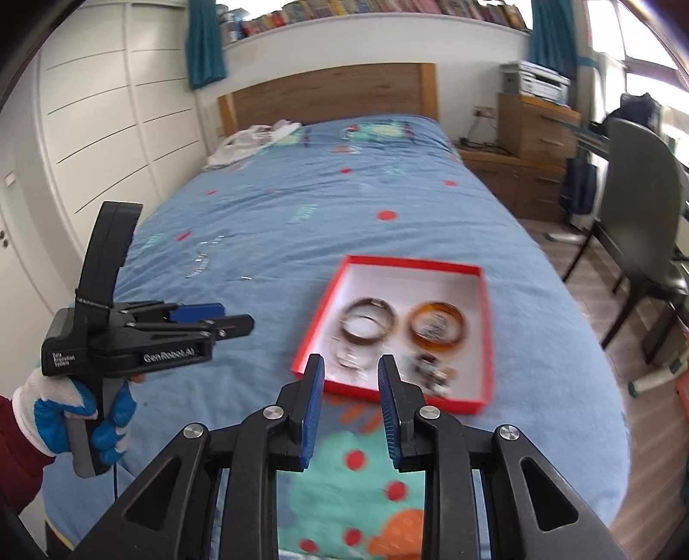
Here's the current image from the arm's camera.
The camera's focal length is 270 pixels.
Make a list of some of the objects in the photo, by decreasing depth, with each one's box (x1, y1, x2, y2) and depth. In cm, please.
- wooden drawer cabinet: [513, 168, 565, 222]; 134.6 cm
- wooden drawer cabinet: [465, 160, 521, 213]; 133.9 cm
- white cloth: [203, 120, 301, 171]; 131.1 cm
- wooden drawer cabinet: [498, 93, 580, 167]; 107.9 cm
- red and white tray: [292, 255, 493, 414]; 38.6 cm
- dark brown bangle: [340, 298, 396, 346]; 36.3 cm
- dark brown bangle: [407, 302, 467, 352]; 30.3 cm

